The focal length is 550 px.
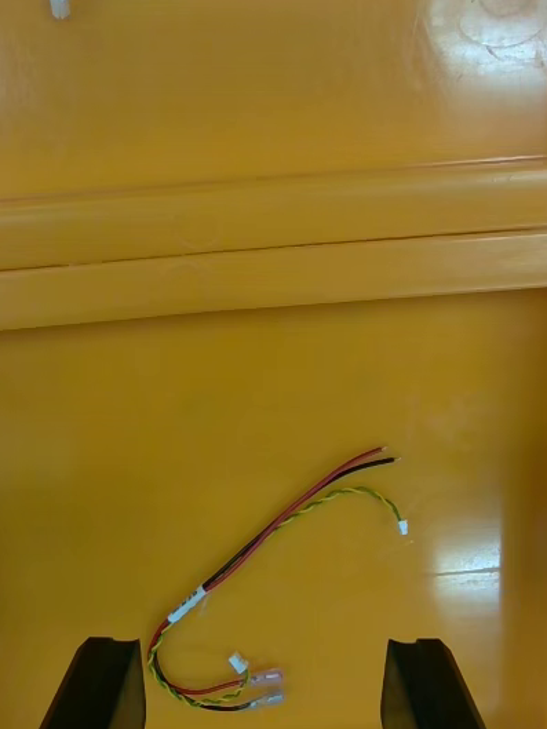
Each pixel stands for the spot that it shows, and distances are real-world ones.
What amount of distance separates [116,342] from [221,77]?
0.330 ft

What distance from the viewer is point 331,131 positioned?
0.634 feet

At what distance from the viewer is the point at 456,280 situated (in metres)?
0.144

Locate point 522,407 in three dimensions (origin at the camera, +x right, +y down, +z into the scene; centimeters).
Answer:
(10.4, 1.8, 22.6)

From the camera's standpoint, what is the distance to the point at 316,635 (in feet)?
0.830

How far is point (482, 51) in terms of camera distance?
189 mm

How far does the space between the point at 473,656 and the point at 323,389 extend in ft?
0.532

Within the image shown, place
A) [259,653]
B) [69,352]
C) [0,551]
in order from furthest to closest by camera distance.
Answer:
[259,653] > [0,551] > [69,352]

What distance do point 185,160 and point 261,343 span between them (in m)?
0.071

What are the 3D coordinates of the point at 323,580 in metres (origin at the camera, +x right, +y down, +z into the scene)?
(0.023, 0.099, 0.244)

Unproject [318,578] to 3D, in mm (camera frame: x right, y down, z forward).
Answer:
(21, 98, 244)

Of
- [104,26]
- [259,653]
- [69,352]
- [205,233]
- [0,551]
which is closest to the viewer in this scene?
[205,233]

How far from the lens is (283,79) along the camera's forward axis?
188 mm

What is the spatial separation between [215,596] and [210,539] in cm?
3.0

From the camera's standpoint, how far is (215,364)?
0.702ft

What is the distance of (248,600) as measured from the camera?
9.65 inches

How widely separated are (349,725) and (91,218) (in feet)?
0.896

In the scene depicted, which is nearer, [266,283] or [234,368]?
[266,283]

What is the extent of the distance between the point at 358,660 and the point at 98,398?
0.178 m

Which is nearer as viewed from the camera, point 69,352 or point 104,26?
point 104,26

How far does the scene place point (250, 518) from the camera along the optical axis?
233 mm

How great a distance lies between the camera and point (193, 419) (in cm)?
21.9

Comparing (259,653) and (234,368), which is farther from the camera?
(259,653)
